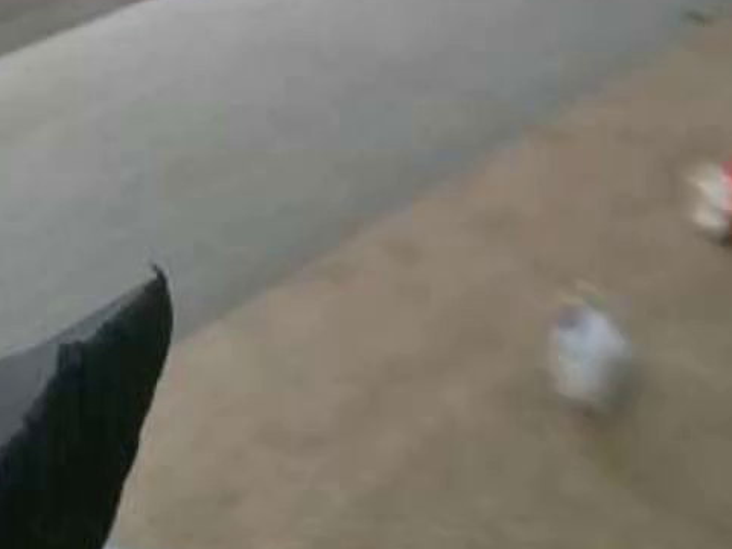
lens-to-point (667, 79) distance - 4.4 feet
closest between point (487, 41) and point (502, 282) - Point (502, 282)
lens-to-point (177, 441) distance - 2.8 feet
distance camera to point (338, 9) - 7.0 feet
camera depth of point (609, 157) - 3.7 feet
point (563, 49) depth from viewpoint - 5.1 feet
